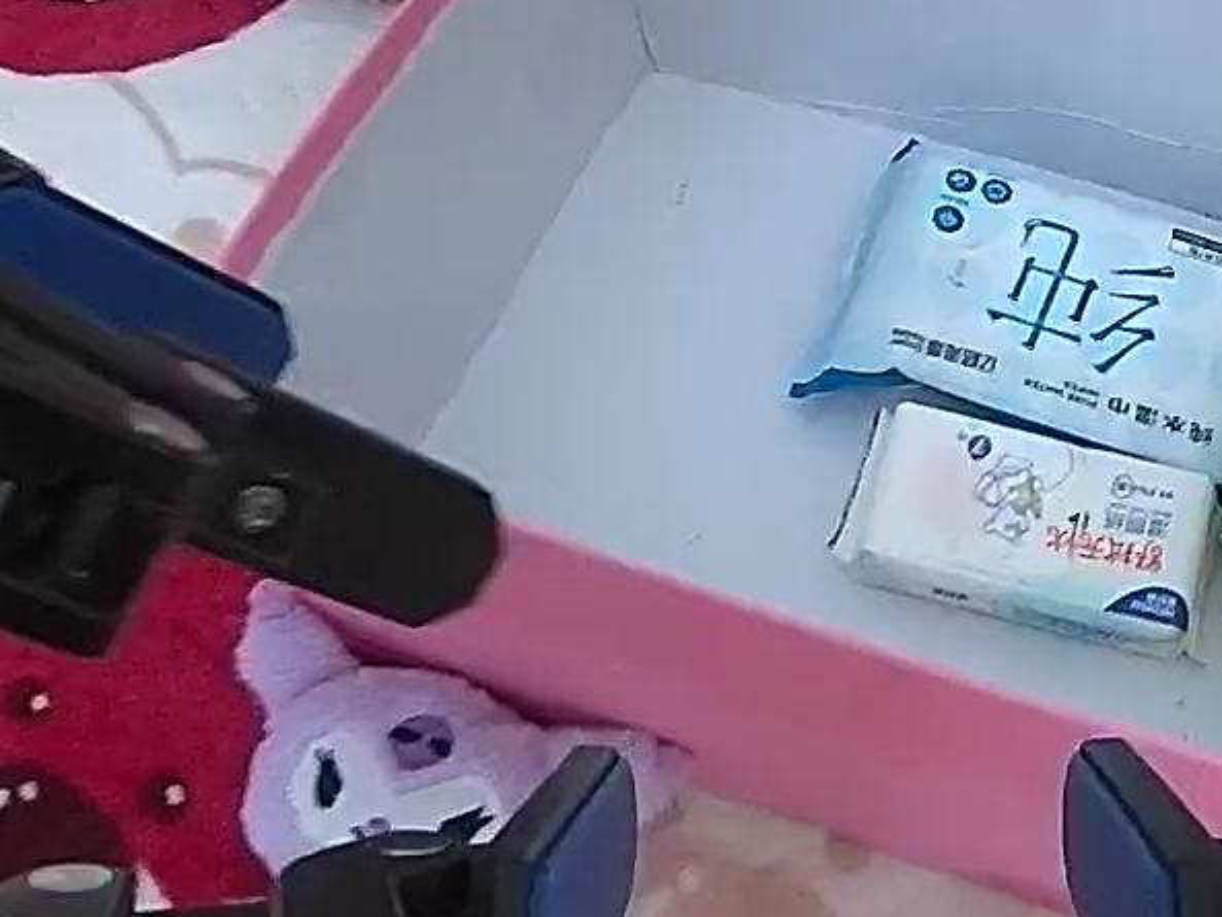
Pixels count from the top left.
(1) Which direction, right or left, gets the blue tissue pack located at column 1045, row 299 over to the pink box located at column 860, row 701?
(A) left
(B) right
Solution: A
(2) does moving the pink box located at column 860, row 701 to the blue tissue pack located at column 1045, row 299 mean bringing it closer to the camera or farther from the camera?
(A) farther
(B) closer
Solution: A
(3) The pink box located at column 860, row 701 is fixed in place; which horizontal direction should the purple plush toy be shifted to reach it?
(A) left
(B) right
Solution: B
